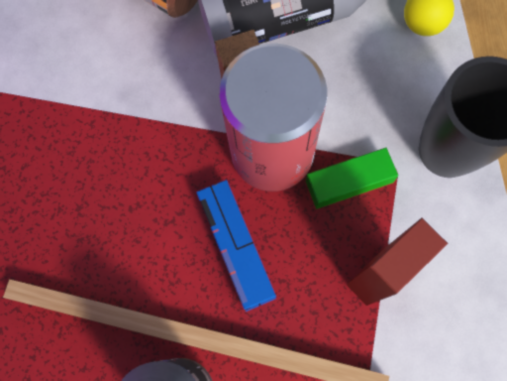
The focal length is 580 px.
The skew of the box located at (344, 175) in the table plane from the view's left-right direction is 19 degrees.
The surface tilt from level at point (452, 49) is 0 degrees.
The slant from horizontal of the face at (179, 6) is 90 degrees.
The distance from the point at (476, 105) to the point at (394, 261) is 167 mm.
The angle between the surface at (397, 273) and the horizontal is 0 degrees.
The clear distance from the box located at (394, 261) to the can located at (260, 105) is 82 mm.
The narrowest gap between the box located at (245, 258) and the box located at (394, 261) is 55 mm.
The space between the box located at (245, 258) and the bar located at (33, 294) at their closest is 19 mm.
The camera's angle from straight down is 15 degrees.
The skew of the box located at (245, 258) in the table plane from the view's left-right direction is 67 degrees.
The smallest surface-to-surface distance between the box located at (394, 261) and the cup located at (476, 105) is 64 mm.
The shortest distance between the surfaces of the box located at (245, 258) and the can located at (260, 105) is 13 mm.
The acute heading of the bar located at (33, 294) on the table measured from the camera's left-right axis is 14 degrees.
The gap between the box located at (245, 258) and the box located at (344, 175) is 57 mm.
